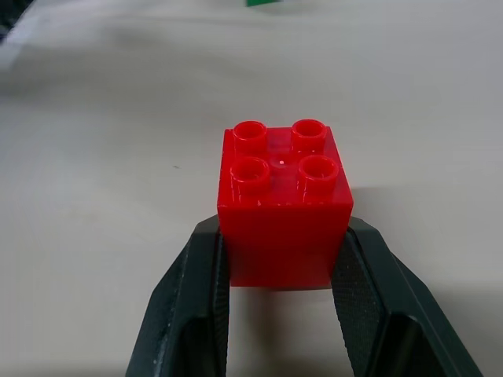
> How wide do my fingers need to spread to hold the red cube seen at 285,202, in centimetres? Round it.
3cm
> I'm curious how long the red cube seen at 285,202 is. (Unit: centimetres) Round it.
5cm
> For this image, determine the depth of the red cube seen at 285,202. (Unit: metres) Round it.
0.07m
